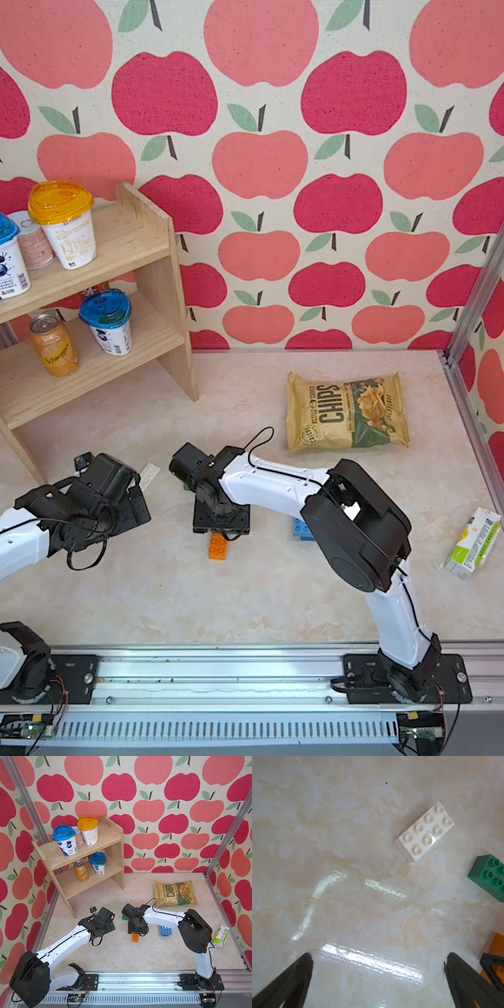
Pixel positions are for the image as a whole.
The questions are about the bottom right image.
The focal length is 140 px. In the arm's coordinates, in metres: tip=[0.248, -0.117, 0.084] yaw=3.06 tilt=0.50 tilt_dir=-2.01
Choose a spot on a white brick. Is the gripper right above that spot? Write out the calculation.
White brick: pixel (424, 831)
Going straight down, the gripper lands at: (369, 925)
Gap right in the picture ≈ 0.061 m
Gap up in the picture ≈ 0.101 m
Picture right, in the arm's axes = (cos(yaw), sin(yaw)) = (cos(3.06), sin(3.06)) = (-0.997, 0.082)
Picture up, in the arm's axes = (-sin(yaw), cos(yaw)) = (-0.082, -0.997)
Move = gap right × picture right + gap up × picture up = 0.061 × (-0.997, 0.082) + 0.101 × (-0.082, -0.997) = (-0.069, -0.096) m
Goal = tip + move = (0.248, -0.117) + (-0.069, -0.096) = (0.179, -0.213) m
Length of the move = √((-0.069)² + (-0.096)²) = 0.118 m
Lined up (within 0.02 m)? 0.118 ≥ 0.02, so no
